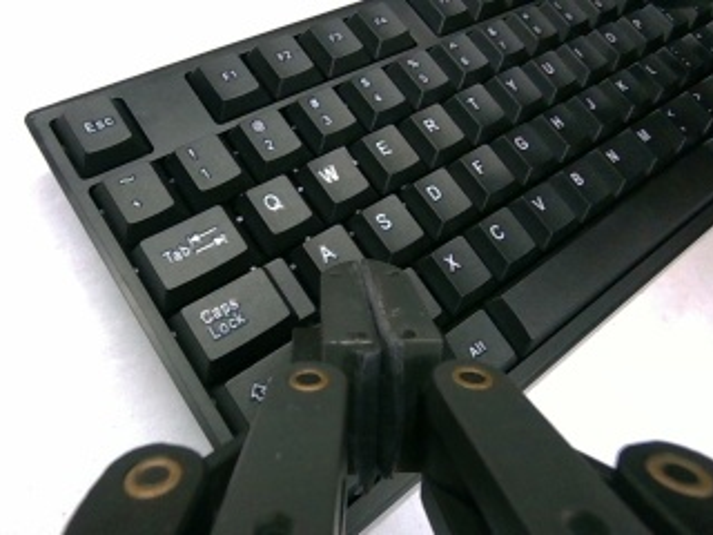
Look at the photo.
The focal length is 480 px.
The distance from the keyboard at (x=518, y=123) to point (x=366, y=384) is 11.9 centimeters.
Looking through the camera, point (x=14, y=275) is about 11.5 centimeters away.
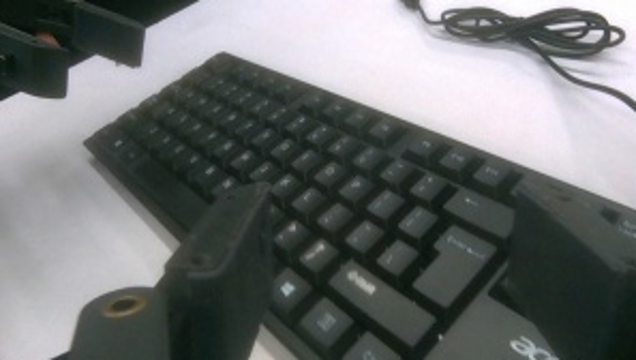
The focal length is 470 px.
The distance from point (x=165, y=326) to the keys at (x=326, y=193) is 16.7 centimeters.
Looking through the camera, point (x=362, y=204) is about 21.5 centimeters away.
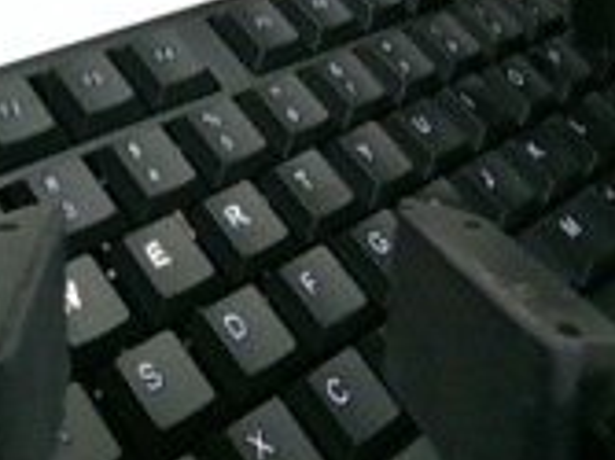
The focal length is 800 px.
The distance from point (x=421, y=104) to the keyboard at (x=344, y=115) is 2.1 centimeters.
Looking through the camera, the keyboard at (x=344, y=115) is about 18.2 centimeters away.
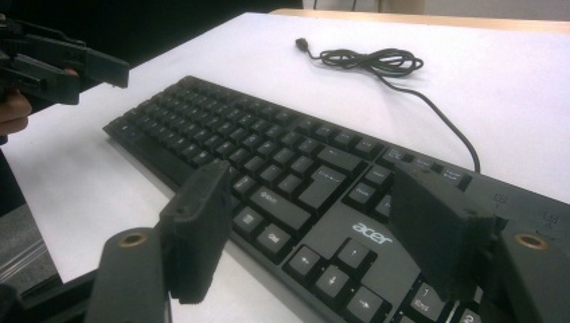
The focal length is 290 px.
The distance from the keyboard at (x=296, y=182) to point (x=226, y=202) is 11.6 centimeters.
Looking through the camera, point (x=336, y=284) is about 14.7 centimeters away.
